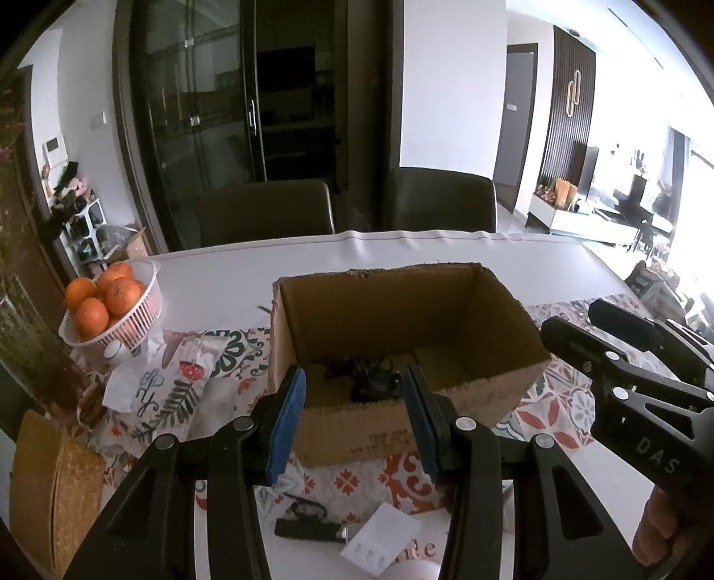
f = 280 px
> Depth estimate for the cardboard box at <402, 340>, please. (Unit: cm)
It's 35.1 cm away.
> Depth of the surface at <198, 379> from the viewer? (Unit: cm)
It's about 30.9 cm away.
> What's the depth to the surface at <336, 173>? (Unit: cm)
Roughly 153.4 cm from the viewpoint.
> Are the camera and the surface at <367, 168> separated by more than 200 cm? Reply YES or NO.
NO
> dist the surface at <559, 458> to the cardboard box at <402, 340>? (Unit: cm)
29.9 cm or so.
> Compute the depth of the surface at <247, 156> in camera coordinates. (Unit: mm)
1279 mm.
